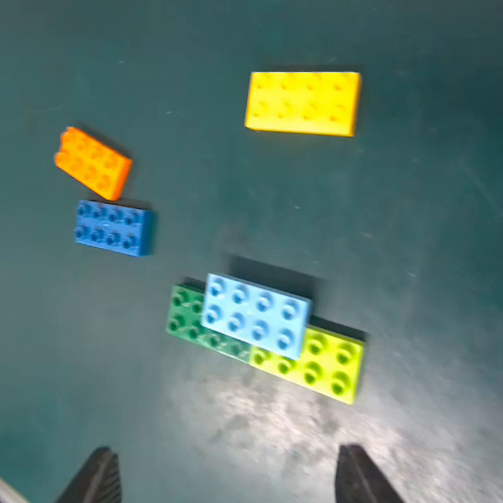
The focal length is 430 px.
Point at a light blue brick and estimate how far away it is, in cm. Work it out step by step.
Location: (256, 313)
Endpoints: (206, 301), (305, 330)
Apparent size = √((305 − 206)² + (330 − 301)²) = 103 px
Real size ≈ 6.4 cm
Distance = focal length × real size / apparent size = 430 × 6.4 / 103 = 26.7 cm
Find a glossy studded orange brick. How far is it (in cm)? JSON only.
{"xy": [84, 158], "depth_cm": 34.0}
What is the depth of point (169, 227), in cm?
31.5
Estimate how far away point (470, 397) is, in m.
0.222
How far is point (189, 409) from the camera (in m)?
0.303
